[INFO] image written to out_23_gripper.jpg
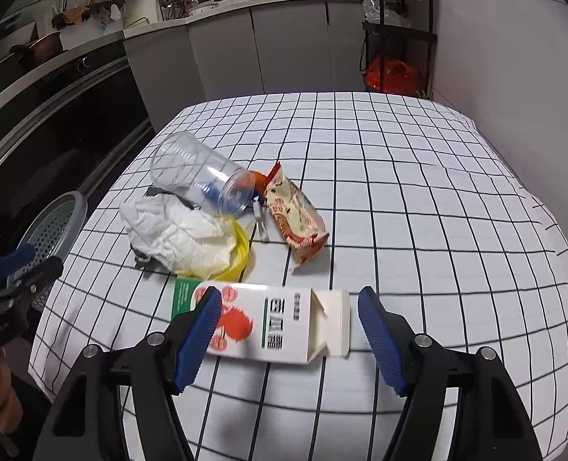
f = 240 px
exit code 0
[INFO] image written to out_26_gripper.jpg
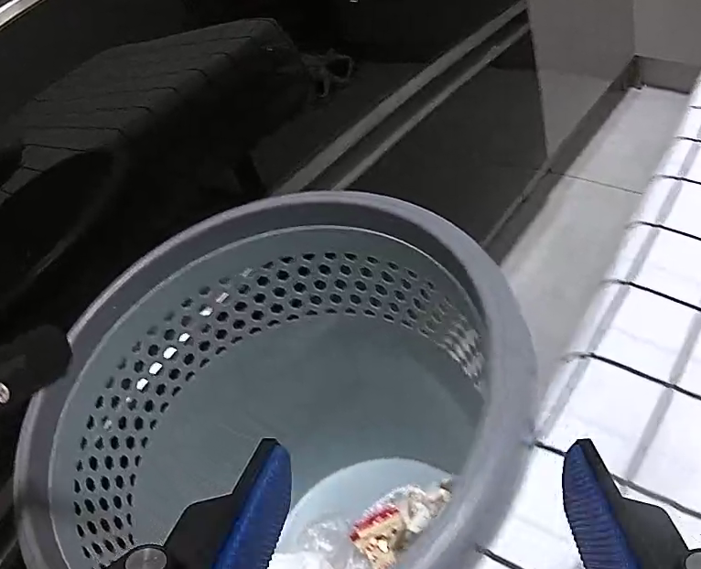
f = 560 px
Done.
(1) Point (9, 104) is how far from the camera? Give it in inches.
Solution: 11.9 inches
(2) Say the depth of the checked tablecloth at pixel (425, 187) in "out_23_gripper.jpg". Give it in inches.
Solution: 10.0 inches
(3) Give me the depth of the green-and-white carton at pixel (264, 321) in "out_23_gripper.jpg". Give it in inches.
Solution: 5.8 inches
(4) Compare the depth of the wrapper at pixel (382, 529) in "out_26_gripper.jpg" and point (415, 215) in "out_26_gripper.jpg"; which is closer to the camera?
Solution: Point (415, 215) in "out_26_gripper.jpg"
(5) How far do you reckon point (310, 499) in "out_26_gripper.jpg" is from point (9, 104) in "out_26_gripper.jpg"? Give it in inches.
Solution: 15.4 inches
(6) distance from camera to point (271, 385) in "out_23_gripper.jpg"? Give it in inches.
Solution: 5.7 inches
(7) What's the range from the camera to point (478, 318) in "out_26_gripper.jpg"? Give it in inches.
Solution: 9.8 inches
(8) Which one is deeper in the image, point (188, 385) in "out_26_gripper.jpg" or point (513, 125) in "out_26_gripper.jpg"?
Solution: Point (513, 125) in "out_26_gripper.jpg"
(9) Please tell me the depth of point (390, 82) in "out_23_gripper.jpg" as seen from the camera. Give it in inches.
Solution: 26.9 inches
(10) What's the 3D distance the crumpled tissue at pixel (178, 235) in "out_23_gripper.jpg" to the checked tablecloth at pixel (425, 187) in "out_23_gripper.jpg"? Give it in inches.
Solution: 10.8 inches
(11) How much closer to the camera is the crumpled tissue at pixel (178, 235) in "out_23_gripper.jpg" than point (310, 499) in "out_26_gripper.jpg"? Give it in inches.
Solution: 10.6 inches
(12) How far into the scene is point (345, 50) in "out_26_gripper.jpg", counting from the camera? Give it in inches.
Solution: 19.6 inches
